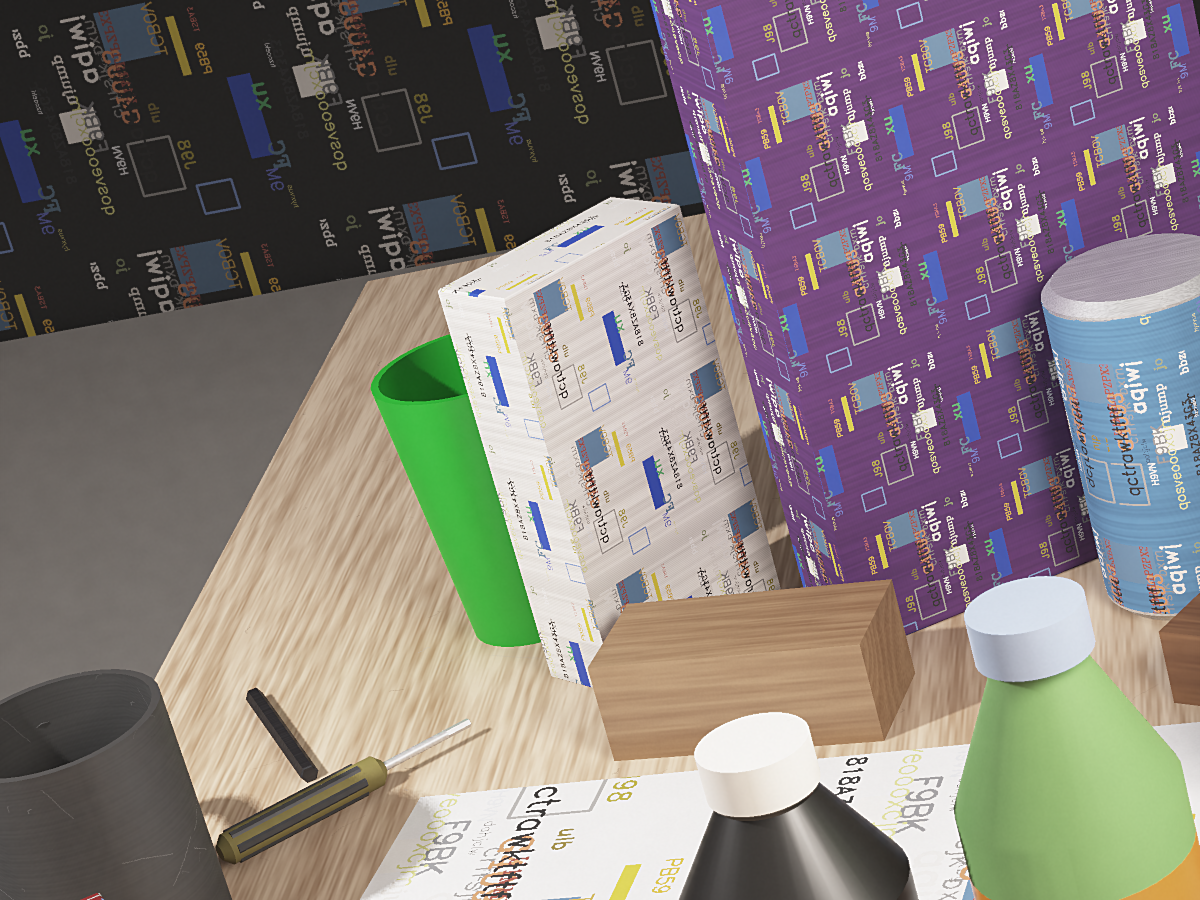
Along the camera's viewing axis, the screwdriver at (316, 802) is 121 cm out.
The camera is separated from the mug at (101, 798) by 110 cm.
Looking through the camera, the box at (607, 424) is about 122 cm away.
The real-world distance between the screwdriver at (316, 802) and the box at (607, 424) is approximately 17 cm.
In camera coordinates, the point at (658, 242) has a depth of 123 cm.
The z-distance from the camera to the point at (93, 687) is 116 cm.
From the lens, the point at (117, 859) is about 111 cm away.
